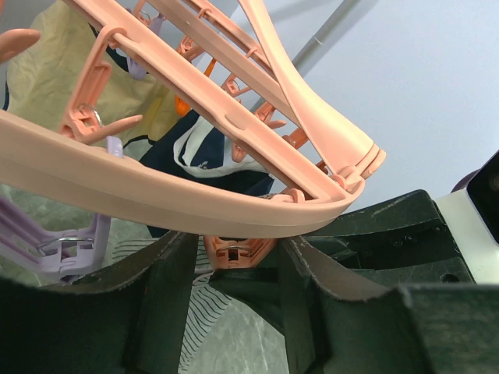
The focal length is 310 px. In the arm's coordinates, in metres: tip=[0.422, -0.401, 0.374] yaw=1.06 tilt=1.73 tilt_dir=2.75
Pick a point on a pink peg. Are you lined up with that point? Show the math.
Pink peg: at (235, 249)
Spot straight below the gripper: (236, 225)
Offset right in the picture ≈ 0.006 m
Offset up in the picture ≈ -0.006 m
Picture right, in the arm's axes = (cos(yaw), sin(yaw)) = (cos(1.06), sin(1.06)) = (0.489, 0.872)
Picture up, in the arm's axes = (-sin(yaw), cos(yaw)) = (-0.872, 0.489)
Move = offset right × picture right + offset up × picture up = 0.006 × (0.489, 0.872) + (-0.006) × (-0.872, 0.489) = (0.008, 0.002) m
Goal = tip + move = (0.422, -0.401) + (0.008, 0.002) = (0.430, -0.399) m
Distance to move = √(0.008² + 0.002²) = 0.008 m
Lined up (within 0.02 m)? 0.008 < 0.02, so yes
